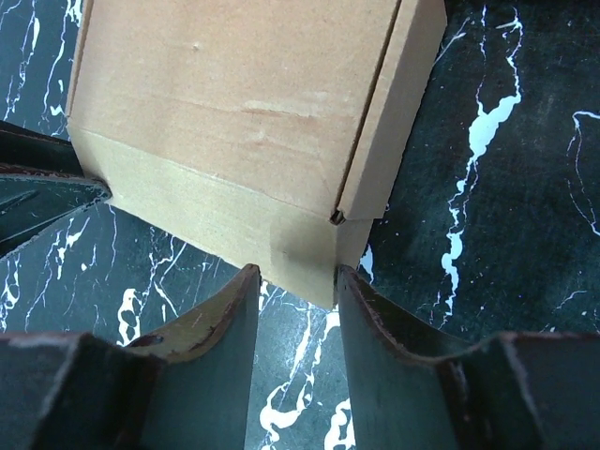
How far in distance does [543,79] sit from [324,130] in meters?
0.09

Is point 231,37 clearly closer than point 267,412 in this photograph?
Yes

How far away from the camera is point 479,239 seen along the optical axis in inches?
6.20

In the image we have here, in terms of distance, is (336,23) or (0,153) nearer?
(336,23)

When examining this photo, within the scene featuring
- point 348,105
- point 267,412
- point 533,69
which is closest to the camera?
point 348,105

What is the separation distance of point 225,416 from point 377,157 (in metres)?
0.10

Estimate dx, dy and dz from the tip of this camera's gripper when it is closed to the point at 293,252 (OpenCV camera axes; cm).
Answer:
(-0.2, -1.0, 0.1)

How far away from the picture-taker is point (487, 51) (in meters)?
0.16

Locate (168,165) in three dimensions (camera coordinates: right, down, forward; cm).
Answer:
(-6.4, -3.0, 17.3)

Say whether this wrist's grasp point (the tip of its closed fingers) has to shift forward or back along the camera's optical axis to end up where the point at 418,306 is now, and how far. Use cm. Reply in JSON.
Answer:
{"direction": "forward", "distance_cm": 2.0}

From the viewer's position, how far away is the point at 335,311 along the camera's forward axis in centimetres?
18.7

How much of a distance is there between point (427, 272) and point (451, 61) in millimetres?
95

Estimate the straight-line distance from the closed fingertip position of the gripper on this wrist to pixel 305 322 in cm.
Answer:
5.5

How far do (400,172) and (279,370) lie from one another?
124 millimetres

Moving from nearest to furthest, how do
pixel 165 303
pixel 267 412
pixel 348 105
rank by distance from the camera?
pixel 348 105
pixel 267 412
pixel 165 303

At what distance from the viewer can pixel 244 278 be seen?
12.5 cm

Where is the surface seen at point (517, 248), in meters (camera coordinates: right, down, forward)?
(0.088, 0.008, 0.151)

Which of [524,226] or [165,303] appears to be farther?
[165,303]

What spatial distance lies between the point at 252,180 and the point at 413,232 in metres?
0.08

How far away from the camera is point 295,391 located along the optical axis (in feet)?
0.65

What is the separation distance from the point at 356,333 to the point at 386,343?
2.5cm

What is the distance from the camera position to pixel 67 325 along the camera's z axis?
0.956ft

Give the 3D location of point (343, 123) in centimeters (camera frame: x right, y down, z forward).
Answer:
(1.4, -3.7, 12.8)

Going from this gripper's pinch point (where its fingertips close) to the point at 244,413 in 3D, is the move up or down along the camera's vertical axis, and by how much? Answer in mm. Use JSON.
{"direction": "down", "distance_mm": 34}

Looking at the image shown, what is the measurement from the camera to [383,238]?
0.578 feet

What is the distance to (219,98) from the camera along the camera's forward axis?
15.5 cm

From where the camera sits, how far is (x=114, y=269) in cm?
26.5
